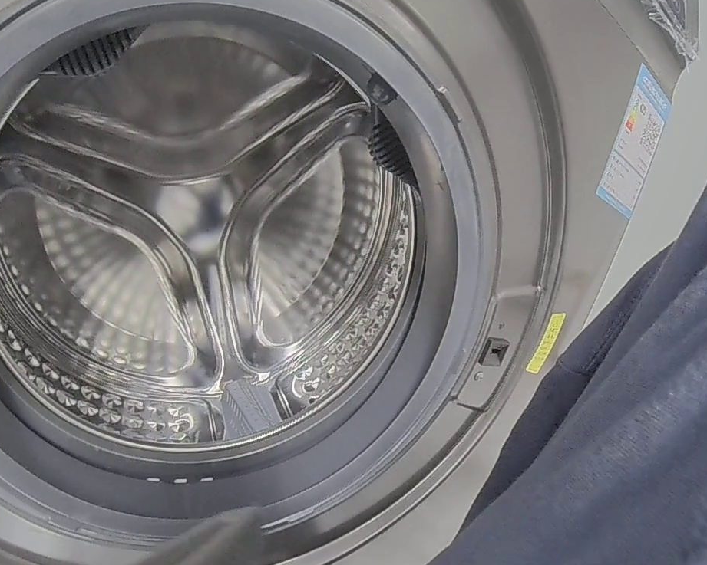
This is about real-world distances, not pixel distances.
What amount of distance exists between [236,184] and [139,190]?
0.351ft

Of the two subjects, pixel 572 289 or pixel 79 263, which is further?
pixel 79 263

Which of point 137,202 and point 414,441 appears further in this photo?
point 137,202

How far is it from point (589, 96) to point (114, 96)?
0.430 m

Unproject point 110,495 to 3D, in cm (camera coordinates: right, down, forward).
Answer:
(-16.0, 13.3, 22.0)

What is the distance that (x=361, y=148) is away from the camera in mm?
510

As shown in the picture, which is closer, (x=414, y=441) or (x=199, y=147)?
(x=414, y=441)

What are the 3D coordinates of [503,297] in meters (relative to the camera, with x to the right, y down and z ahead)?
(0.104, 0.010, 0.266)

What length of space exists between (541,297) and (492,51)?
0.174 meters

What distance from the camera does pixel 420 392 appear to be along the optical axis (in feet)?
0.865

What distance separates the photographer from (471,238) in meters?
0.230

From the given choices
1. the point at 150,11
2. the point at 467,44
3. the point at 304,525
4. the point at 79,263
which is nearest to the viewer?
the point at 150,11

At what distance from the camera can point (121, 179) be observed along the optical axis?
399mm

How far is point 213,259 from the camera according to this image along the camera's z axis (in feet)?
1.517

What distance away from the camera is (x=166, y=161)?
40.7 cm

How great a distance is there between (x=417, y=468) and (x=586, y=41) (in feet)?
1.079

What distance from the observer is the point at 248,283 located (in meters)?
0.490

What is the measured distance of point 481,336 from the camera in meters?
0.272

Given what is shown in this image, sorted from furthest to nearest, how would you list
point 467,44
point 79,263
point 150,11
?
1. point 79,263
2. point 467,44
3. point 150,11

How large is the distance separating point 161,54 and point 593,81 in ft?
1.301

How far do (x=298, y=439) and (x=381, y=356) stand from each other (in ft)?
0.317

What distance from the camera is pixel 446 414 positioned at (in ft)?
0.930

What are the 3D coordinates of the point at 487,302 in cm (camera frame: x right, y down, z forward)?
(9.1, 1.3, 26.3)
